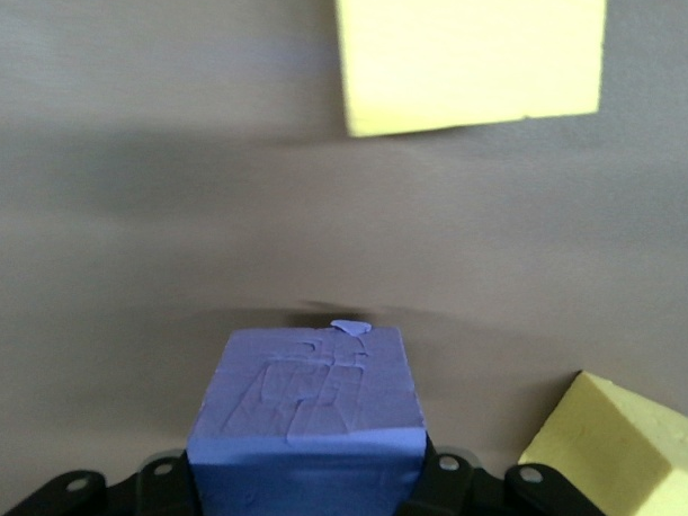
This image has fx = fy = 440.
The distance between the lens and pixel (284,270) is 7.2 inches.
The distance between the camera and pixel (637,353) comes out to 7.6 inches.
In this image, the depth of pixel (52,71) is roughly 6.3 inches.
